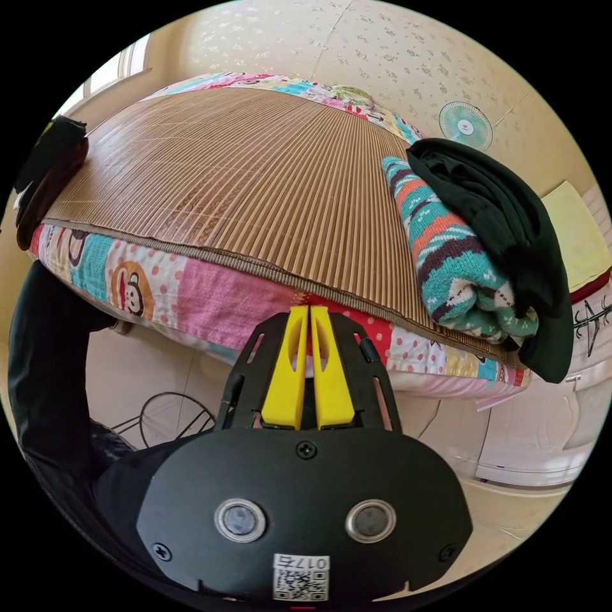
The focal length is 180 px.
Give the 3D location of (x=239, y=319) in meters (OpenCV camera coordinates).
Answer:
(-0.075, 0.008, 0.190)

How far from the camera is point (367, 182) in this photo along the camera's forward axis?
0.32 meters

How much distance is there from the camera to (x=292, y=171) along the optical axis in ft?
0.86

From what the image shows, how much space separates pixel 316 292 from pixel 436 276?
167 mm

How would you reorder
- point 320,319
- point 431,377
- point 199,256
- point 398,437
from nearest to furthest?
point 398,437 < point 320,319 < point 199,256 < point 431,377

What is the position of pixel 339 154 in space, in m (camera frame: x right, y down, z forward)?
(0.079, -0.384, 0.335)

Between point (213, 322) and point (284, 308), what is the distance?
3.20 inches

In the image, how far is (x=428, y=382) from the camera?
248 millimetres

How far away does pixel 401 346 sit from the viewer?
237 mm

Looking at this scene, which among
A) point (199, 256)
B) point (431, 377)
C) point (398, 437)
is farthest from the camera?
point (431, 377)

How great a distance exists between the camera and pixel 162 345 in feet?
2.52

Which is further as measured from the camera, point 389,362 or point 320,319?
point 389,362

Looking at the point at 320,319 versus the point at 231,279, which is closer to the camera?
the point at 320,319

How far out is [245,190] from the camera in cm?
22.2

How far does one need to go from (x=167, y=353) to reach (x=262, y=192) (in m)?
0.95

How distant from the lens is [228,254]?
0.18 metres

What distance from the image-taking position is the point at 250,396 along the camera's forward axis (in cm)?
6.4

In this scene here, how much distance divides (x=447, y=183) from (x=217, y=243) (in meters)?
0.35

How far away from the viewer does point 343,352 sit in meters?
0.08

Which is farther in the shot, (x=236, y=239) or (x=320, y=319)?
(x=236, y=239)

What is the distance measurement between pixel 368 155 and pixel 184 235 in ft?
1.69

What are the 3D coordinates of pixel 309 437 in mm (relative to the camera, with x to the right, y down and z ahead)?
(1, 39, 48)

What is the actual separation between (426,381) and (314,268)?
0.26 meters
